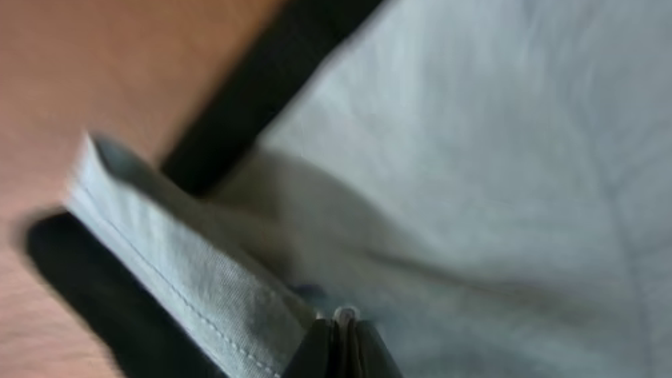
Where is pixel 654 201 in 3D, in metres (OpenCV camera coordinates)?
(0.096, 0.004, 0.129)

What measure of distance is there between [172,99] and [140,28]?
33mm

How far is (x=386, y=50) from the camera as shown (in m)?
0.147

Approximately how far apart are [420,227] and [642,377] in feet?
0.258

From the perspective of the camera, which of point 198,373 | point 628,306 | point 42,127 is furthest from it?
point 42,127

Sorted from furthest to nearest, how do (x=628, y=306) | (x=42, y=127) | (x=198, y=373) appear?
(x=42, y=127)
(x=198, y=373)
(x=628, y=306)

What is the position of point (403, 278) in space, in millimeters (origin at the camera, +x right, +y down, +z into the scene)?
(23, 30, 147)

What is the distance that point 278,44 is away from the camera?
154 mm

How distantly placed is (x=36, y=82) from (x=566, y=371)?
0.734 ft

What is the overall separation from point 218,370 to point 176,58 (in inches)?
4.51

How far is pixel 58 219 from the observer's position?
0.548 ft

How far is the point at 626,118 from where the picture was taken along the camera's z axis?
131 millimetres

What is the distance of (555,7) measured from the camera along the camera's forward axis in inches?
5.32

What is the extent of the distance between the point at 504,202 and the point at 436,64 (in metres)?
0.051

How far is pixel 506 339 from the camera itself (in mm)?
140

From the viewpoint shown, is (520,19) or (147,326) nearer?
(520,19)

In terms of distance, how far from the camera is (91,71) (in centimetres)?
17.1

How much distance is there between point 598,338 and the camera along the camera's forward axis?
133 mm

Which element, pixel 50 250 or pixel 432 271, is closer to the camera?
pixel 432 271

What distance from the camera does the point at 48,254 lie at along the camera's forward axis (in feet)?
0.546

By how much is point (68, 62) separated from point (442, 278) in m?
0.167

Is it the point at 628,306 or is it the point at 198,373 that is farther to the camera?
the point at 198,373

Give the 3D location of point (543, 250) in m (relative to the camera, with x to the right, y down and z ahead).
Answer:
(0.067, 0.020, 0.138)
